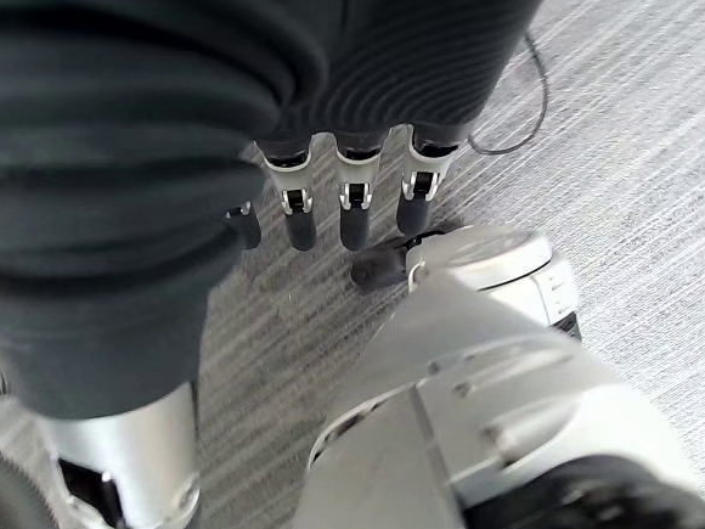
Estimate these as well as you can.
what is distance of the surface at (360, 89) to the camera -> 9.0 cm.
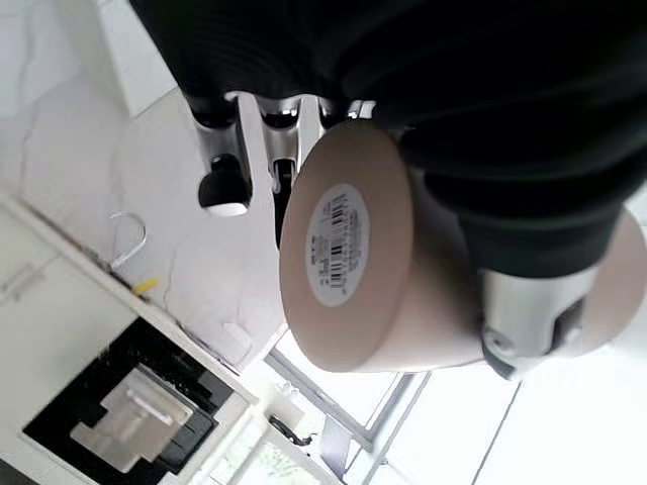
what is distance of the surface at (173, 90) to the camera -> 157.1 cm.
